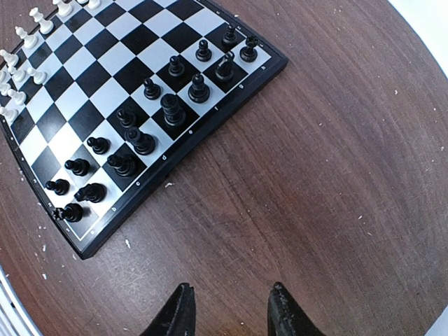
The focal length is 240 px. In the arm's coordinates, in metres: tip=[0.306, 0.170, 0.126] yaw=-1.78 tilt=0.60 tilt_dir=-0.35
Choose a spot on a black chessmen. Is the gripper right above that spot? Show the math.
Black chessmen: at (199, 90)
Where the gripper would land: (219, 249)
Offset right in the picture ≈ -0.017 m
Offset up in the picture ≈ 0.137 m
Picture right, in the arm's axes = (cos(yaw), sin(yaw)) = (cos(-1.78), sin(-1.78)) = (-0.208, -0.978)
Picture up, in the arm's axes = (-sin(yaw), cos(yaw)) = (0.978, -0.208)
Move = offset right × picture right + offset up × picture up = -0.017 × (-0.208, -0.978) + 0.137 × (0.978, -0.208) = (0.138, -0.012) m
New position = tip + move = (0.306, 0.170) + (0.138, -0.012) = (0.444, 0.158) m
Distance to move = √(0.138² + (-0.012)²) = 0.139 m
Lined up (within 0.02 m)? 0.139 ≥ 0.02, so no
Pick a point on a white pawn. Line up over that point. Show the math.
White pawn: at (47, 26)
Where the gripper would land: (219, 249)
Offset right in the picture ≈ -0.216 m
Offset up in the picture ≈ 0.248 m
Picture right, in the arm's axes = (cos(yaw), sin(yaw)) = (cos(-1.78), sin(-1.78)) = (-0.208, -0.978)
Picture up, in the arm's axes = (-sin(yaw), cos(yaw)) = (0.978, -0.208)
Move = offset right × picture right + offset up × picture up = -0.216 × (-0.208, -0.978) + 0.248 × (0.978, -0.208) = (0.287, 0.160) m
New position = tip + move = (0.306, 0.170) + (0.287, 0.160) = (0.593, 0.330) m
Distance to move = √(0.287² + 0.160²) = 0.329 m
Lined up to begin with (within 0.02 m)? 0.329 ≥ 0.02, so no
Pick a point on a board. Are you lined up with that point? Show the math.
Board: at (99, 54)
Where the gripper would land: (219, 249)
Offset right in the picture ≈ -0.127 m
Offset up in the picture ≈ 0.193 m
Picture right, in the arm's axes = (cos(yaw), sin(yaw)) = (cos(-1.78), sin(-1.78)) = (-0.208, -0.978)
Picture up, in the arm's axes = (-sin(yaw), cos(yaw)) = (0.978, -0.208)
Move = offset right × picture right + offset up × picture up = -0.127 × (-0.208, -0.978) + 0.193 × (0.978, -0.208) = (0.215, 0.084) m
New position = tip + move = (0.306, 0.170) + (0.215, 0.084) = (0.521, 0.254) m
Distance to move = √(0.215² + 0.084²) = 0.231 m
Lined up (within 0.02 m)? 0.231 ≥ 0.02, so no
